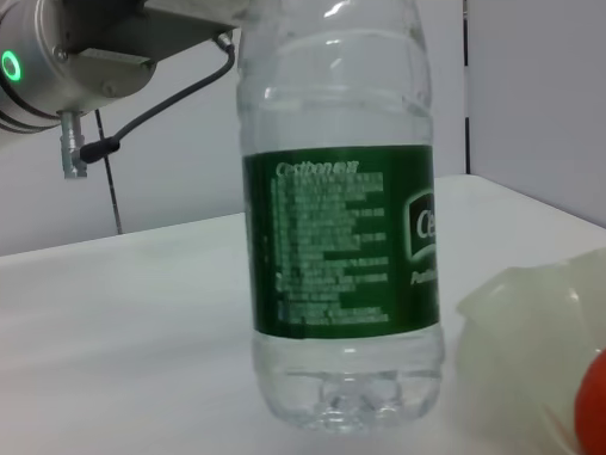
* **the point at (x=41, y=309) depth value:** 22.8 inches
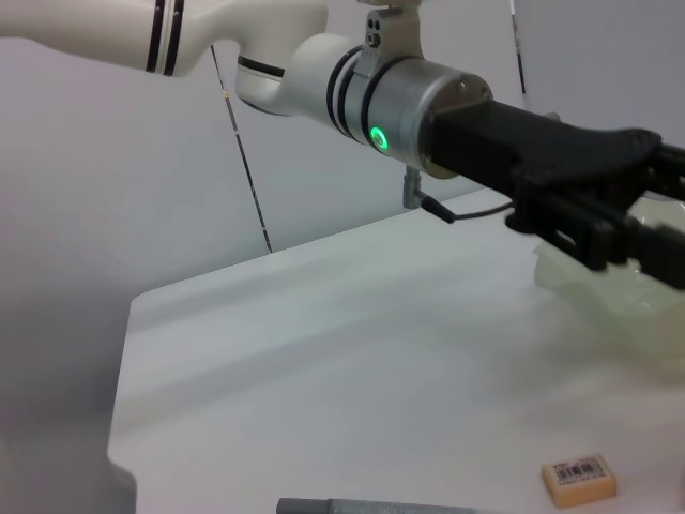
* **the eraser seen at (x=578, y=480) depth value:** 12.7 inches
